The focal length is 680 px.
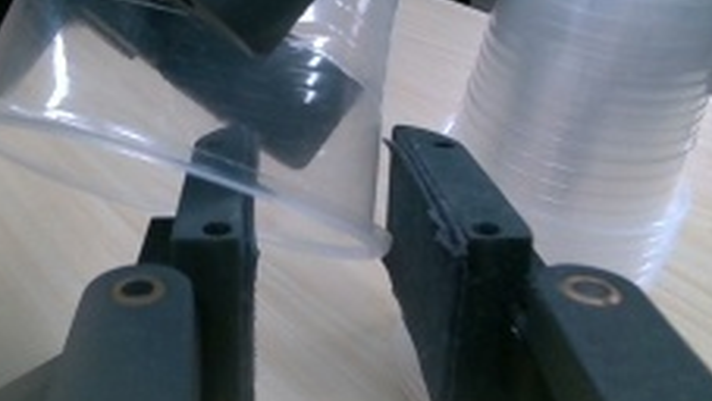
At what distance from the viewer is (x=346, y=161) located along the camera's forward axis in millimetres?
95

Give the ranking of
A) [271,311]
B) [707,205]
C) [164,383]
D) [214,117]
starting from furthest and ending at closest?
[707,205] > [271,311] > [214,117] > [164,383]

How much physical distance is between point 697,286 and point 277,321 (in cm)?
18.8

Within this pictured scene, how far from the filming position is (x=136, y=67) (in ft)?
0.34

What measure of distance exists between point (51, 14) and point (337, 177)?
0.06 m

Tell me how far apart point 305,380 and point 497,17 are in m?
0.14

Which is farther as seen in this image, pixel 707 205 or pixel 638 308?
pixel 707 205

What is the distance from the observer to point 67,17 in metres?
0.10

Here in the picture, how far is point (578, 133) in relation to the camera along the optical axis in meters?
0.18

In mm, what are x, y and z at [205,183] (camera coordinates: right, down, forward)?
(-21, -2, 91)

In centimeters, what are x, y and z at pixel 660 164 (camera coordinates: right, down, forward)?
(7.6, -1.0, 18.5)

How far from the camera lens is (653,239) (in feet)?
0.66

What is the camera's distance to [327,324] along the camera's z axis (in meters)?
0.27

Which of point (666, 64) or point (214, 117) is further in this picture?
point (666, 64)

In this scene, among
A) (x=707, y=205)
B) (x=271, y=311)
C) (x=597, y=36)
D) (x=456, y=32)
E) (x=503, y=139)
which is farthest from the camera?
(x=456, y=32)

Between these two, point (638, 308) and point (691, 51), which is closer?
point (638, 308)

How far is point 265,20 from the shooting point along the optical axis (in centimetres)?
6.4

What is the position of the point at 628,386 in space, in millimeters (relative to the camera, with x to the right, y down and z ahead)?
(22, 15, 60)

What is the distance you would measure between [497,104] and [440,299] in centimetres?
11.7

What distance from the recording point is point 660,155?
183 millimetres

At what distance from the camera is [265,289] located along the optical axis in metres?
0.28

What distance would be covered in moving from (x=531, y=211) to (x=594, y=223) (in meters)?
0.01
